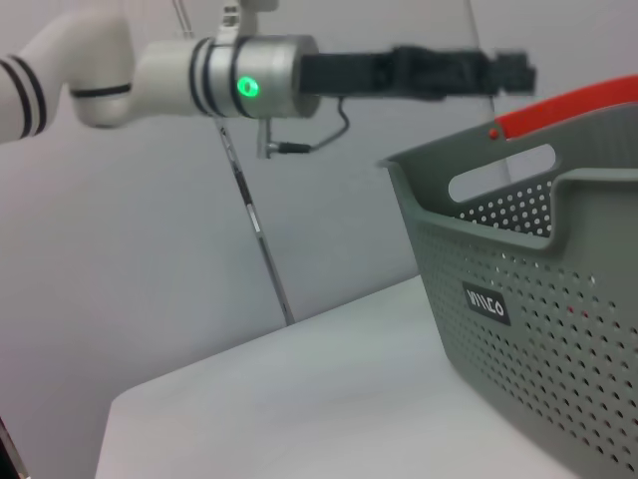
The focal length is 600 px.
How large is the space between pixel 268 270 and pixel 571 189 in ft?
1.867

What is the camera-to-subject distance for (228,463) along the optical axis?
1.685 ft

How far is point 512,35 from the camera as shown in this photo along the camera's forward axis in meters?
0.800

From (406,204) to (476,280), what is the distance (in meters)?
0.097

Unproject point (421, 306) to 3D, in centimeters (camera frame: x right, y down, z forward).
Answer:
(11.3, 7.8, 71.3)

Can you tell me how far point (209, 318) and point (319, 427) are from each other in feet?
1.025

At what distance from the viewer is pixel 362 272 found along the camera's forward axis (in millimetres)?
823

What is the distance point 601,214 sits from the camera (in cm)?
25.6

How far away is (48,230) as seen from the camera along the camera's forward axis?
0.735 meters

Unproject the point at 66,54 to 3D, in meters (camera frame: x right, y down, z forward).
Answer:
(-0.186, -0.134, 0.438)

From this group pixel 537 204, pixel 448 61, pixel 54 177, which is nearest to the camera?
pixel 448 61

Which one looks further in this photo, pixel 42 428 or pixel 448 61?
pixel 42 428

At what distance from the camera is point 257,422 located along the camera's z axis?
567 mm

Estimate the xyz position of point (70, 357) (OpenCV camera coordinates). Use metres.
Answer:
(-0.323, 0.148, 0.771)

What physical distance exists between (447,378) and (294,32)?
1.495 feet

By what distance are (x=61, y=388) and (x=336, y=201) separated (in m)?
0.426

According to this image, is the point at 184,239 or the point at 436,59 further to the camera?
the point at 184,239

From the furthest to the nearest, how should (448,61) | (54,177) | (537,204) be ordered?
1. (54,177)
2. (537,204)
3. (448,61)

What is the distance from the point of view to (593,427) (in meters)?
0.323

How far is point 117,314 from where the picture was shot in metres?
0.770

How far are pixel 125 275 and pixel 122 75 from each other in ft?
1.178

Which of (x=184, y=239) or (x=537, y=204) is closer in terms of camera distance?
(x=537, y=204)

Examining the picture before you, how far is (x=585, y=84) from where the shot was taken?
833 mm
